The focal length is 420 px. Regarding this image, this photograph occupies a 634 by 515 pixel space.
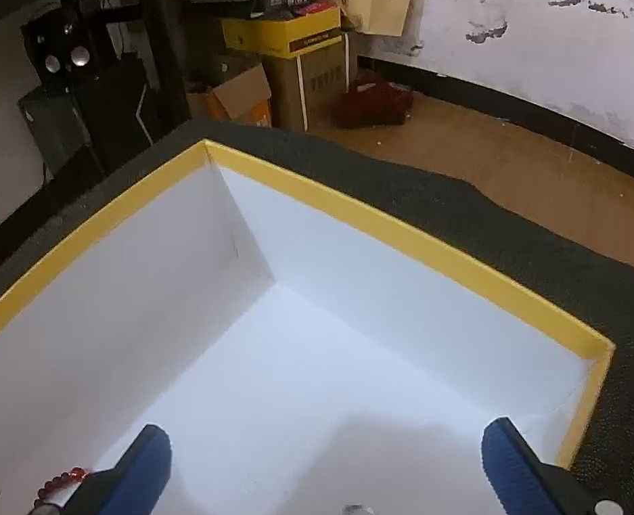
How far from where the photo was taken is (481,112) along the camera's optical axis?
54.44 inches

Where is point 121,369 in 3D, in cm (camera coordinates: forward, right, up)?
(25.2, -13.4, -7.2)

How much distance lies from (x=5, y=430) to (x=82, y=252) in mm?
126

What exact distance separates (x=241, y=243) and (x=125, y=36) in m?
1.063

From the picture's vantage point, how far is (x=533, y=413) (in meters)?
0.181

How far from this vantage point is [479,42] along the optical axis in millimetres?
1218

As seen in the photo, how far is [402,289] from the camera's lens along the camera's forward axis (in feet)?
0.652

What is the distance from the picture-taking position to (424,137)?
126.6 cm

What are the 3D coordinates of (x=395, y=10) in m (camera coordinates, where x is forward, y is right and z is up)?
(1.199, 0.251, 0.844)

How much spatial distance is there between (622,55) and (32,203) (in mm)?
1895

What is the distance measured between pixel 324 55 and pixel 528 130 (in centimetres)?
75.7

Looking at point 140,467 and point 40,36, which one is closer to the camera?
point 140,467

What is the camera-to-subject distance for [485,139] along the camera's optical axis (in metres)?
1.258

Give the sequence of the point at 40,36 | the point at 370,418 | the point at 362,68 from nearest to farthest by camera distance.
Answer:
the point at 370,418, the point at 40,36, the point at 362,68

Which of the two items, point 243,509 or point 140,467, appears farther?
point 243,509

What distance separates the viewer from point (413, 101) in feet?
4.755

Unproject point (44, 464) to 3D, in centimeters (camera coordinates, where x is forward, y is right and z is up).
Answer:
(20.7, -18.6, -13.0)

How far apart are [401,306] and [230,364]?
11.7 cm

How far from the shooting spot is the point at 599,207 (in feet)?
3.359

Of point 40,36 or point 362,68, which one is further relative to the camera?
point 362,68

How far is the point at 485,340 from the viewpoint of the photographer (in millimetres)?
177

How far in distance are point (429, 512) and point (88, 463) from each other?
210mm

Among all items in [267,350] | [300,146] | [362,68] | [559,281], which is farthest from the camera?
[362,68]
